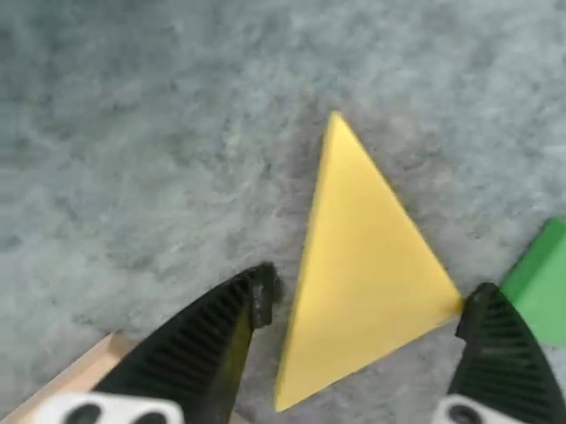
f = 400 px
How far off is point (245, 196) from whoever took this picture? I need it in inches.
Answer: I'd say 4 in.
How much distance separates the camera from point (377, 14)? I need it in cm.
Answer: I'd estimate 9 cm.
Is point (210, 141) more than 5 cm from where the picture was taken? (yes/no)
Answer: yes
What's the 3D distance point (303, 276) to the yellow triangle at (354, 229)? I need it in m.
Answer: approx 0.02 m
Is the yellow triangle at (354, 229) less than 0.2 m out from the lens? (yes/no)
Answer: yes
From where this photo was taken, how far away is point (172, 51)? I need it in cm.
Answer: 9 cm, roughly.
